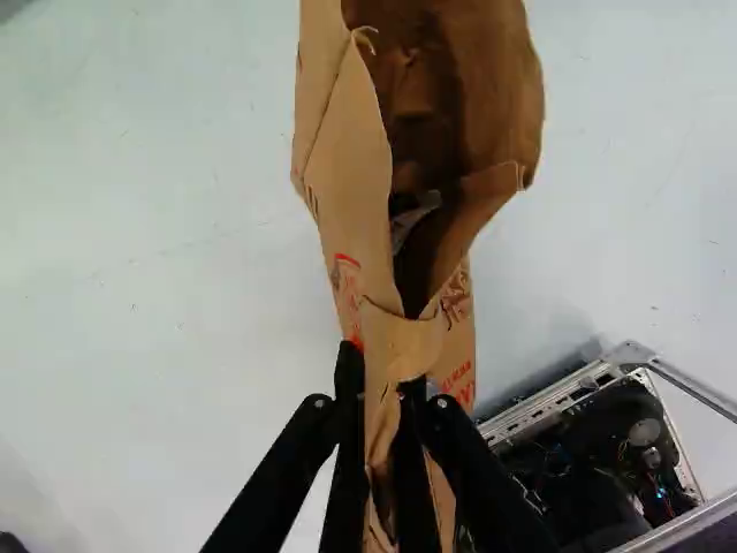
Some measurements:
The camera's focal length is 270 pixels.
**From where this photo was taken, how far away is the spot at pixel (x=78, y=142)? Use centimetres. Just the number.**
45.5

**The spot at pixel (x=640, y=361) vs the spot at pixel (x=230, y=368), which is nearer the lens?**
spot at pixel (x=640, y=361)

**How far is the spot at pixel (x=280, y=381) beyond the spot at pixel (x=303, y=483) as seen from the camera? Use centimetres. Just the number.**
47.0

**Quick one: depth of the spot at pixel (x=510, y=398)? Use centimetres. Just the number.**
58.5

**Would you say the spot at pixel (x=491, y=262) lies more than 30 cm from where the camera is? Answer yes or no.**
Yes

